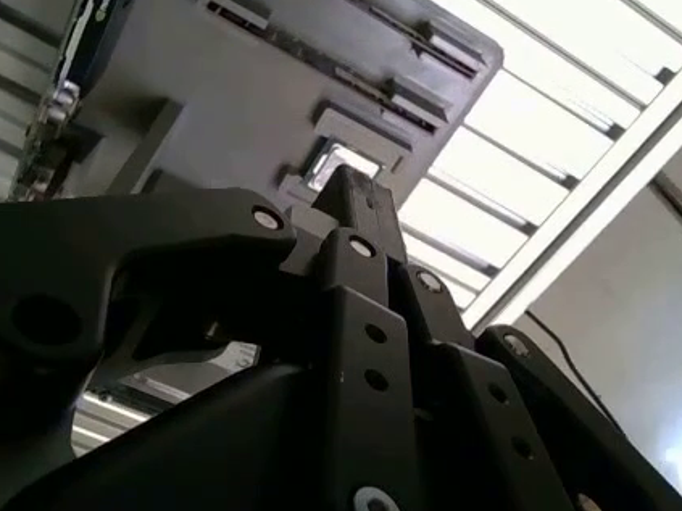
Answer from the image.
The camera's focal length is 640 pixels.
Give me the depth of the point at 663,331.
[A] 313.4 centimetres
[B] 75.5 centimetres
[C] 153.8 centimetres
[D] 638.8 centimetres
[C] 153.8 centimetres

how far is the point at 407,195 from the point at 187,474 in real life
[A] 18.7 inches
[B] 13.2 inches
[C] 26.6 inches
[B] 13.2 inches

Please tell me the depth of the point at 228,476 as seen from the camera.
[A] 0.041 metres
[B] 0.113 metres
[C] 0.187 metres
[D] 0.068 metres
[D] 0.068 metres

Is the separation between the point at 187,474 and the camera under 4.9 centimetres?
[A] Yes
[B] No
[B] No

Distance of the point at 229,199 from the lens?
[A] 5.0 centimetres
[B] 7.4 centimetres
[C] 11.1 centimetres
[C] 11.1 centimetres

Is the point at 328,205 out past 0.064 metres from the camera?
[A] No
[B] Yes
[B] Yes

